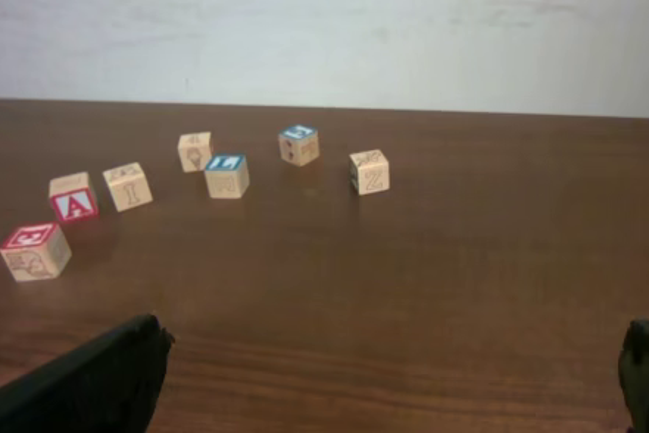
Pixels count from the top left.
Question: What lateral offset do the fingertips have to make up to be aligned with the butterfly cube at <225, 170>?
[A] 0.152 m to the right
[B] 0.152 m to the left
Answer: B

Question: camera to the butterfly cube at <225, 170> distance pls
[A] 0.434 m
[B] 0.274 m
Answer: A

Question: how far left-right is the red-faced cube at <36, 251> relative to the hand
[A] 0.258 m to the left
[B] 0.258 m to the right
Answer: A

Question: How far is the red-faced cube at <36, 251> beyond where the jaws currently end, along the gripper axis?
[A] 0.413 m
[B] 0.213 m
Answer: B

